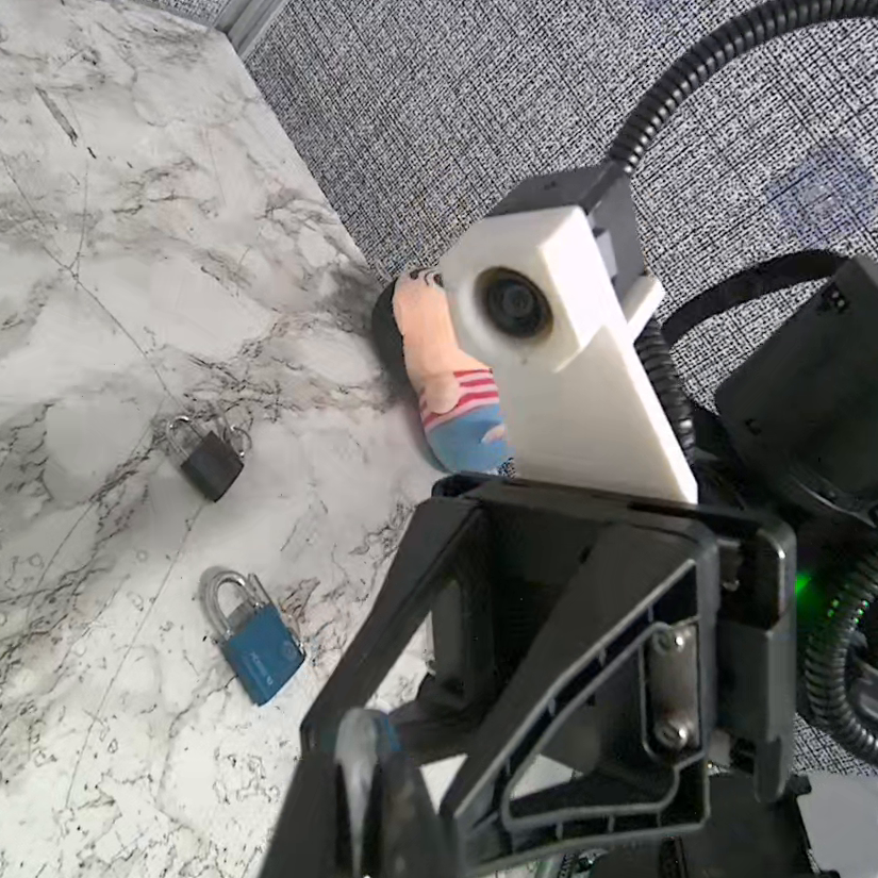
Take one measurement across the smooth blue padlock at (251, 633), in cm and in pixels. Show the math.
Real size ~ 6.5 cm
Edges: (214, 572), (282, 685)
Size in the image = sqrt((282 - 214)**2 + (685 - 572)**2) = 132 px
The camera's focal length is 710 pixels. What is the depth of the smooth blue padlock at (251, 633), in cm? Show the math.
Distance = focal length * real size / size in the image = 710 * 6.5 / 132 = 35.0 cm
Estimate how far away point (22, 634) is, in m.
0.295
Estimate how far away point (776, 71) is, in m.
0.582
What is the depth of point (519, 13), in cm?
67.0
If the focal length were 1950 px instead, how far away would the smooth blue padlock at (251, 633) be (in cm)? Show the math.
Distance = focal length * real size / size in the image = 1950 * 6.5 / 132 = 96.0 cm
